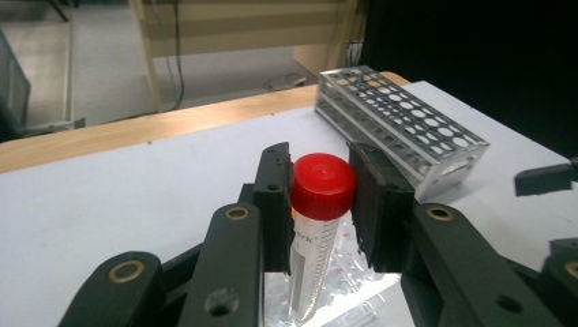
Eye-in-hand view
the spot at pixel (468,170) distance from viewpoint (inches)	15.3
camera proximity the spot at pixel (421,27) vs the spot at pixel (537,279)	spot at pixel (537,279)
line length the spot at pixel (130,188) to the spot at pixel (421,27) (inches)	53.9
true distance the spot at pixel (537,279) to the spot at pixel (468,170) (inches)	15.0
